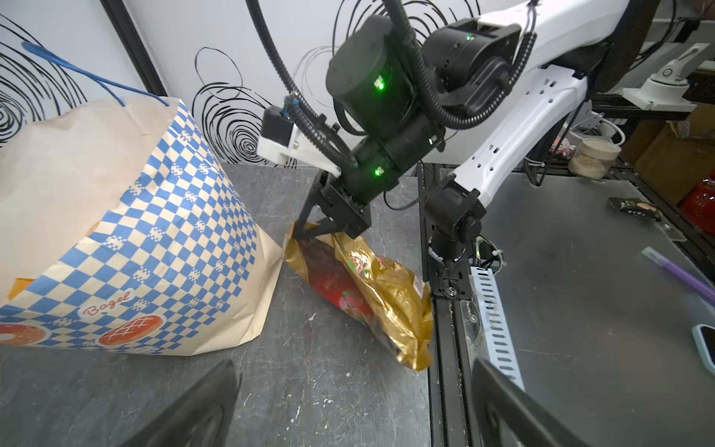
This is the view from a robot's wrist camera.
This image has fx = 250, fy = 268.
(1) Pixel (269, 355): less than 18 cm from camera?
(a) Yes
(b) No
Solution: (b) No
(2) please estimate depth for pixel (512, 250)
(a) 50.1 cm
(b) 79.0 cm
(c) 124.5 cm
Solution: (a) 50.1 cm
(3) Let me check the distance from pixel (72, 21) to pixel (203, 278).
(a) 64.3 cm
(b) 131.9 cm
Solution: (a) 64.3 cm
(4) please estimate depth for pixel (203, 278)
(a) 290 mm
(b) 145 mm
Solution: (a) 290 mm
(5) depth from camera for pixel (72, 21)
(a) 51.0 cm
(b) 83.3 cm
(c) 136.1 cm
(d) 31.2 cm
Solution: (a) 51.0 cm
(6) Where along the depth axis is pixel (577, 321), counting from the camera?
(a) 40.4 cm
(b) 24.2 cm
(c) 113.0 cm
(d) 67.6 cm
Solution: (a) 40.4 cm
